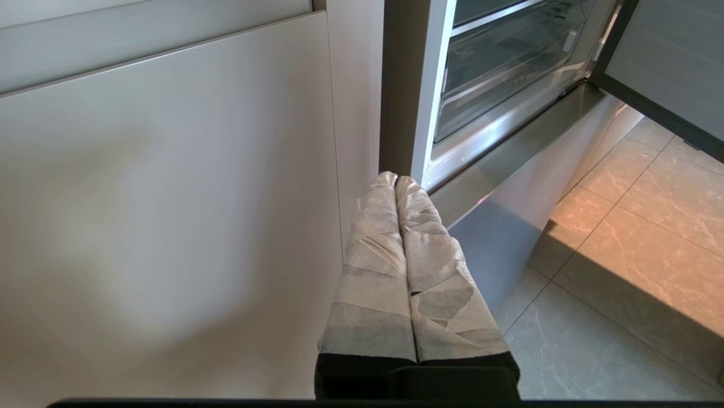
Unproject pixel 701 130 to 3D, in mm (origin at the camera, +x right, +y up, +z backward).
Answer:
(624, 137, -672)

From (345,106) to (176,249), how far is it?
202 millimetres

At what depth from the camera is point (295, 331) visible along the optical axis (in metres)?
0.53

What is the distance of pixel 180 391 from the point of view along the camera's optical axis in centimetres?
41.4

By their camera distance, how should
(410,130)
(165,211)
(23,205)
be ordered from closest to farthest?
(23,205) < (165,211) < (410,130)

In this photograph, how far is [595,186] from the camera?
5.486 ft

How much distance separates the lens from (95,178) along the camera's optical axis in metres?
0.24

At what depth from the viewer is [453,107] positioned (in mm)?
523

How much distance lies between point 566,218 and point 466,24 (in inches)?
53.32

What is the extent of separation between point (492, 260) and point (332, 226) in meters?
0.48

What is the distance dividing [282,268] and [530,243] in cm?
83.3

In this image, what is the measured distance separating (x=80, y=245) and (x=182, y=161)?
0.289 ft

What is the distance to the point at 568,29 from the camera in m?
0.69

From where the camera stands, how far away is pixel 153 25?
0.734ft

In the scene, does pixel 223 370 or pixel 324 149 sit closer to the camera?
pixel 324 149

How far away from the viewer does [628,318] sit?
1244 millimetres

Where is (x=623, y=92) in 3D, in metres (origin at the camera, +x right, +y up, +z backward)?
(0.523, 0.226, -0.730)

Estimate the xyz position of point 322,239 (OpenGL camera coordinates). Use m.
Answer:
(-0.047, -0.042, -0.458)

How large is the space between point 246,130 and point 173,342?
230 mm

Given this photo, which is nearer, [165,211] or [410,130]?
[165,211]

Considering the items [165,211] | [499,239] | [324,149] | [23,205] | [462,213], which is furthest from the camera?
[499,239]

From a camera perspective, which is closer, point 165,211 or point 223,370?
point 165,211

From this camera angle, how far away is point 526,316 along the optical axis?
1.25 meters
